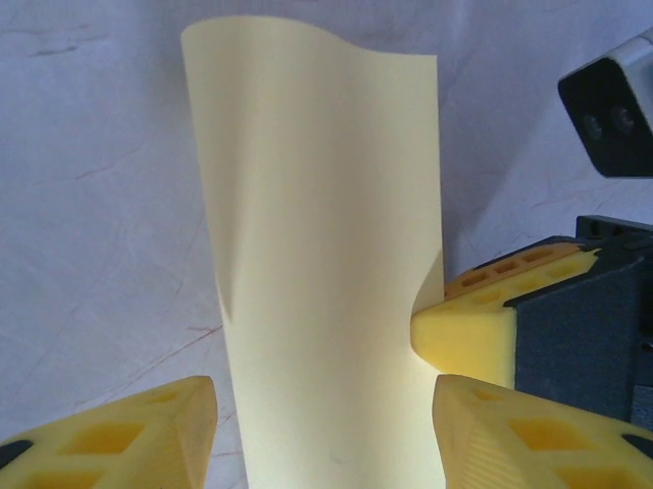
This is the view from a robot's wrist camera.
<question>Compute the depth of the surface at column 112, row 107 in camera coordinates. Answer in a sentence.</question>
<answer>Relative to the camera, the surface at column 112, row 107 sits at a depth of 0.097 metres.</answer>
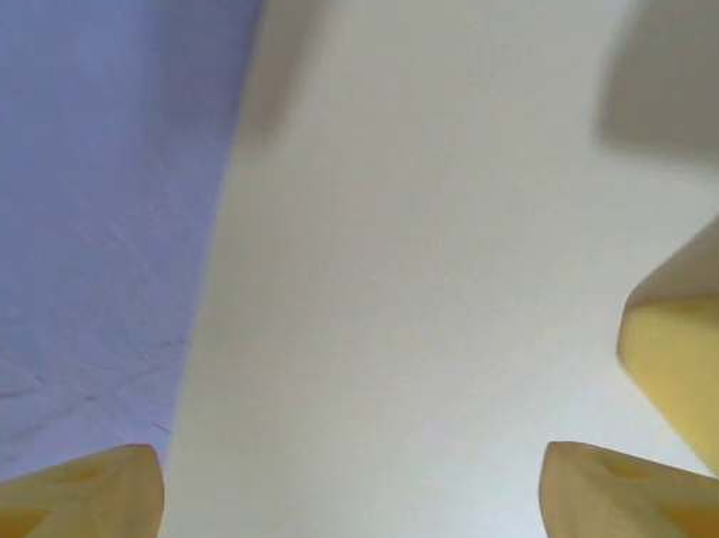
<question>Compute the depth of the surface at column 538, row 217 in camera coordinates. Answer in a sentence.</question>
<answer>Relative to the camera, the surface at column 538, row 217 sits at a depth of 0.182 metres.</answer>
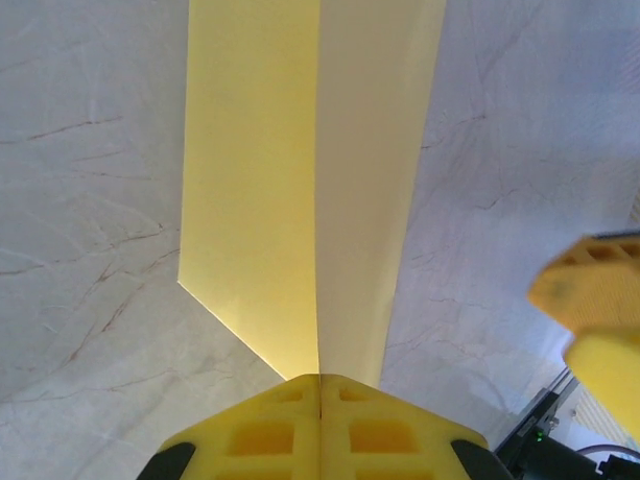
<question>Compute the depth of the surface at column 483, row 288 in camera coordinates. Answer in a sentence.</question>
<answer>Relative to the camera, the surface at column 483, row 288 sits at a depth of 0.248 metres.</answer>
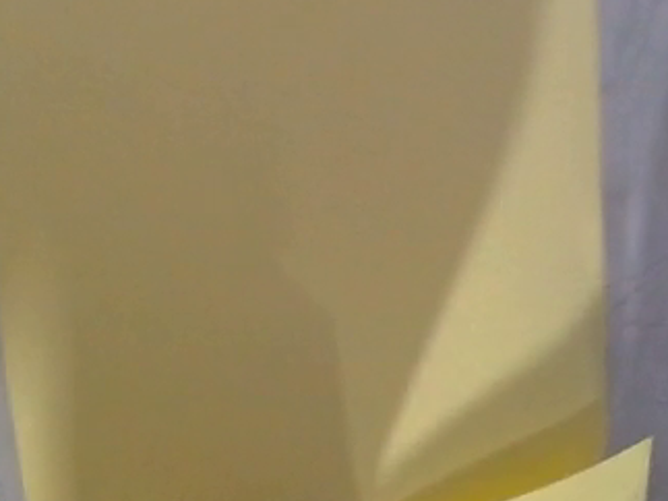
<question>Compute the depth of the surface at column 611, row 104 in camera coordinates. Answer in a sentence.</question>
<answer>Relative to the camera, the surface at column 611, row 104 sits at a depth of 0.143 metres.</answer>
